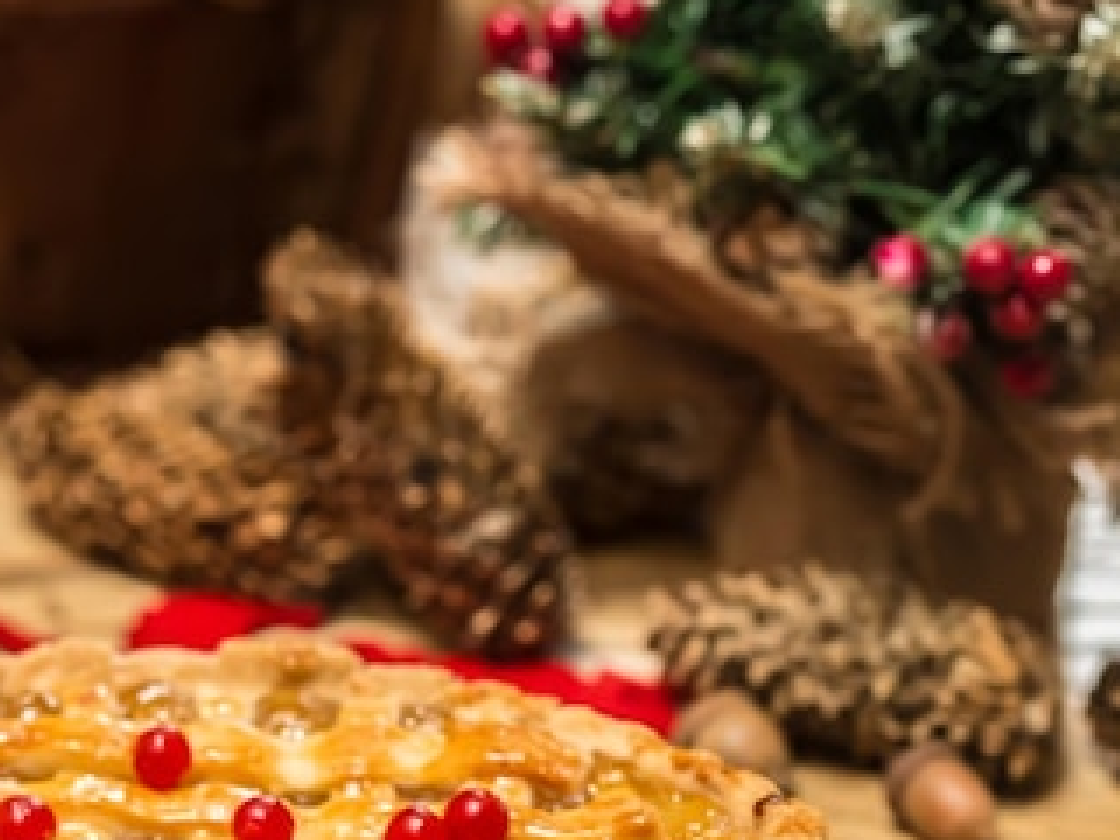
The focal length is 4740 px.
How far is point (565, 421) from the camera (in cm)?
122.0
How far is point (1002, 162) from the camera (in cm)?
113.0
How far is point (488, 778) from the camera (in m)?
1.015
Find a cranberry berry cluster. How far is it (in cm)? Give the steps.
Position in the image: (988, 302)
Opposite edges: (880, 243), (1065, 344)
Apparent size = √((1065 − 880)² + (344 − 243)²) = 211 px
Physical size ≈ 4.9 cm
Distance from the camera = focal length × physical size / apparent size = 4740 × 4.9 / 211 = 110.1 cm
